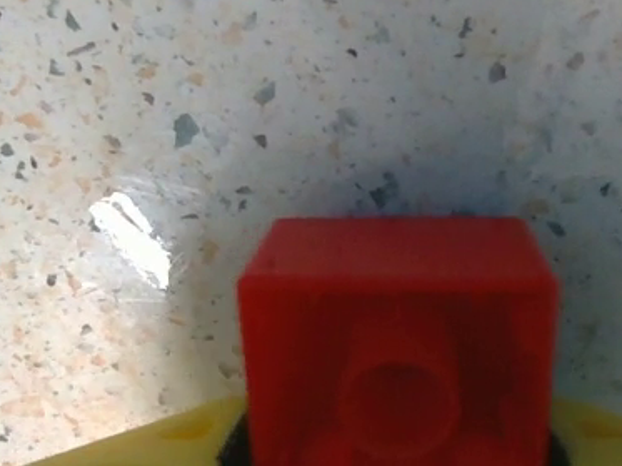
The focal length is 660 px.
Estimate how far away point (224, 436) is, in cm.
7.5
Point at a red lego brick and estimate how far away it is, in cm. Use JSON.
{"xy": [399, 336], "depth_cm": 6.6}
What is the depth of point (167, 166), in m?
0.086
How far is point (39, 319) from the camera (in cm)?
9.3
